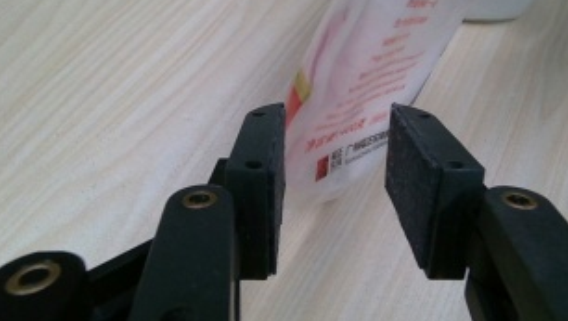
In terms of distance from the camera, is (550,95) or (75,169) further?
(550,95)

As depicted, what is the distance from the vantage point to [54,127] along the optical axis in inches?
8.65

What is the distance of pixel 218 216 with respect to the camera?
7.1 centimetres

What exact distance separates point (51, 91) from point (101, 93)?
27 millimetres

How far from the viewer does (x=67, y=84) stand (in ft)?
0.761

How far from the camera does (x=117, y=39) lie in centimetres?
24.7

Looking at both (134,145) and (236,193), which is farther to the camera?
(134,145)

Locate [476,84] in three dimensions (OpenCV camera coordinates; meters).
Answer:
(0.122, -0.048, 0.245)

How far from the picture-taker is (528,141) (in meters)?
0.228

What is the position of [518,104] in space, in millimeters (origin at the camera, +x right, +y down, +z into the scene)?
(147, -35, 240)

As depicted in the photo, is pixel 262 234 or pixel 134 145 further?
pixel 134 145

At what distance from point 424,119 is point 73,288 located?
3.15 inches

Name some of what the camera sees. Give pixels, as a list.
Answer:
- red-and-white printed pouch (383,47)

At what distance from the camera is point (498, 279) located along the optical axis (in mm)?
71

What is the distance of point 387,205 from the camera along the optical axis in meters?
0.208

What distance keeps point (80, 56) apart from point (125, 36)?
2.8 centimetres

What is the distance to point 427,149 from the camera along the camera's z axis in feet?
0.276
